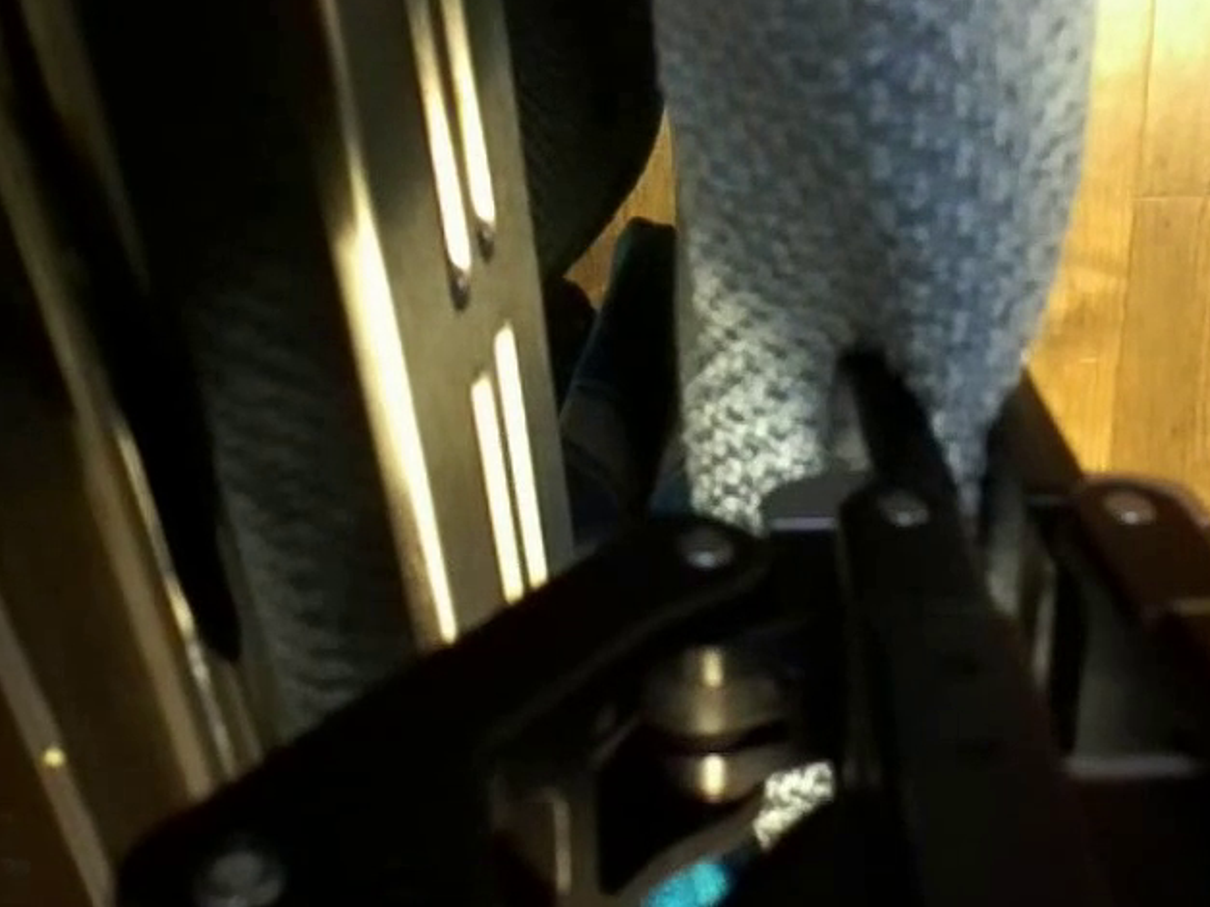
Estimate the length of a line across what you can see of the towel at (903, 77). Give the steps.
Physical span ≈ 4.7 cm
Edge pixels: (659, 77), (1089, 77)
Span in pixels = 1089 − 659 = 430 px
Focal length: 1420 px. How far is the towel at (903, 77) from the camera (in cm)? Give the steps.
Depth = focal length × physical span / span in pixels = 1420 × 4.7 / 430 = 15.5 cm
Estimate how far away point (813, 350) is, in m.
0.162
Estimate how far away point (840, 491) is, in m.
0.139
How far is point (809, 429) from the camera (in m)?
0.167
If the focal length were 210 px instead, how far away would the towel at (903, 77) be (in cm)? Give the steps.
Depth = focal length × physical span / span in pixels = 210 × 4.7 / 430 = 2.3 cm
